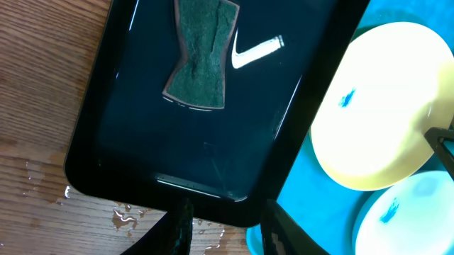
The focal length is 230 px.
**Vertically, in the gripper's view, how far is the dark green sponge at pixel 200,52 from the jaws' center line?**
up by 4.5 cm

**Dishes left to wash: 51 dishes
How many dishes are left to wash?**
51 dishes

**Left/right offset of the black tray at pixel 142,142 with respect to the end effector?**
left by 8.2 cm

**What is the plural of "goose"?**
It's "geese".

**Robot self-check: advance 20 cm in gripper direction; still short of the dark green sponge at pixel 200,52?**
no

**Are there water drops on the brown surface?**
Yes, there are.

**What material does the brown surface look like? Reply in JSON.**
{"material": "wood"}

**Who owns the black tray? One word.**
Unknown

